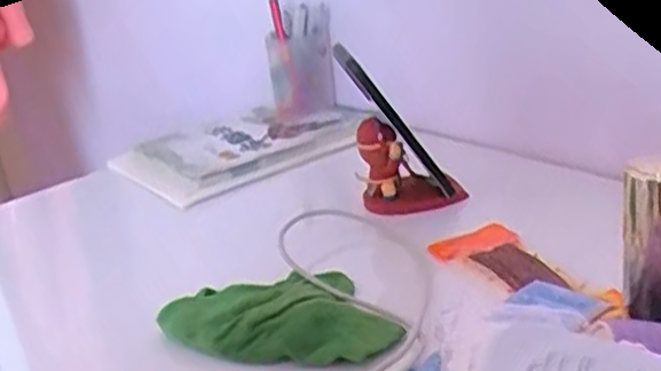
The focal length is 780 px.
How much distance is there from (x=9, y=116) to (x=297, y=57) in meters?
0.75

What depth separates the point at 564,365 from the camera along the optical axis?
35.2 cm

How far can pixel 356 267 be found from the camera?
723mm

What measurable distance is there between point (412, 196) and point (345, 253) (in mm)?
81

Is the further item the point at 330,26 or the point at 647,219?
the point at 330,26

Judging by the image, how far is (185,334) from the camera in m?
0.53

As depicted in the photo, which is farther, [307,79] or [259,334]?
[307,79]

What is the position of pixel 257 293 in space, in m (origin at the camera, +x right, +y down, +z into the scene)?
(-0.050, 0.074, 0.529)

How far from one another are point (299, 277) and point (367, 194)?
0.16 m

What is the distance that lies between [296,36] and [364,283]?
1.191 feet

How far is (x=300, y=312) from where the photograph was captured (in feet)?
1.69

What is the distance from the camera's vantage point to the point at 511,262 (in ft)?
1.94

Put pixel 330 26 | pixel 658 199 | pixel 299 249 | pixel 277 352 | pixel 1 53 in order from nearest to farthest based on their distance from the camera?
pixel 658 199
pixel 277 352
pixel 299 249
pixel 330 26
pixel 1 53

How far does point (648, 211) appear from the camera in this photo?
441 mm

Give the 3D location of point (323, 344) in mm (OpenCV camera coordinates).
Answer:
(-4, 101, 492)

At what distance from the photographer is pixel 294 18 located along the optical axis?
953mm

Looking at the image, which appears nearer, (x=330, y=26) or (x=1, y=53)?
(x=330, y=26)

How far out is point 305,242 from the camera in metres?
0.65

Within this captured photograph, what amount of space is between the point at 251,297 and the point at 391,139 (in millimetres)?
218

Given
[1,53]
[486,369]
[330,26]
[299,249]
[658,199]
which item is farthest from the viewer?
[1,53]

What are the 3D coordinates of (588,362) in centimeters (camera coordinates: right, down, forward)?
(11.7, 8.1, 35.3)

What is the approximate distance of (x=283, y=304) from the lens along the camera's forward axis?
0.52 m

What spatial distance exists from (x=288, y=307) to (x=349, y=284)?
0.262ft
